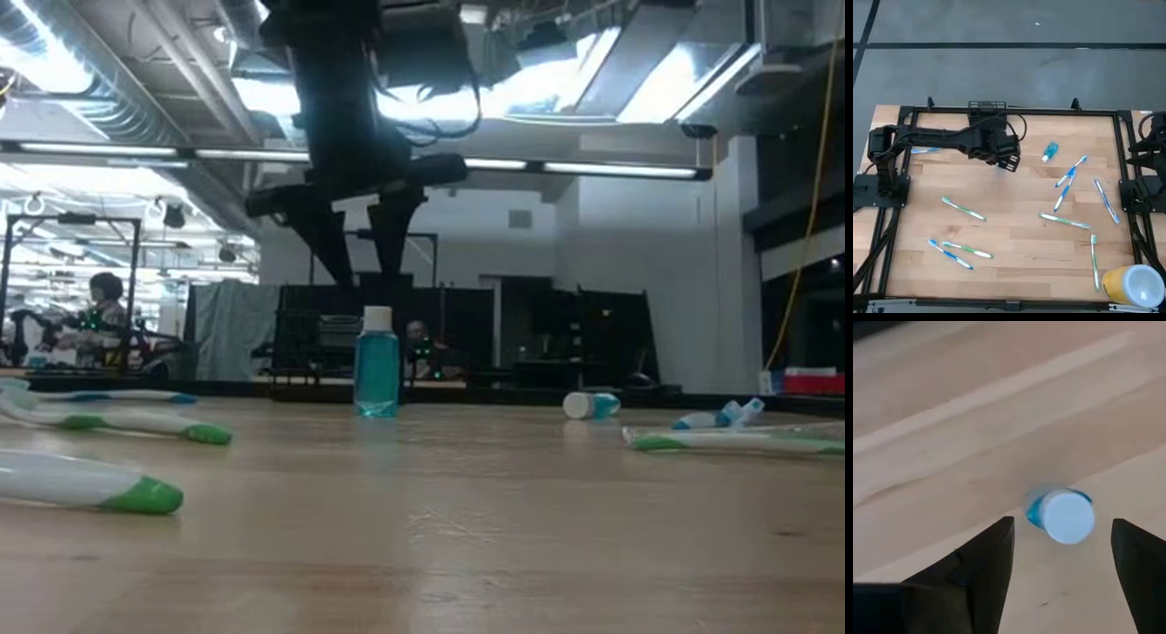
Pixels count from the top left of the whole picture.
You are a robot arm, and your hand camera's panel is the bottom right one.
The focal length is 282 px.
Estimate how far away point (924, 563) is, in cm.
20.6
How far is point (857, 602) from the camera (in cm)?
3.5
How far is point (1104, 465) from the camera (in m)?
0.214
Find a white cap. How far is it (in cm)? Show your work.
Position in the image: (1059, 514)
Opposite edges: (1041, 516), (1095, 516)
Apparent size = 1095 - 1041 = 54 px
Real size ≈ 2.3 cm
Distance from the camera = focal length × real size / apparent size = 282 × 2.3 / 54 = 12.0 cm
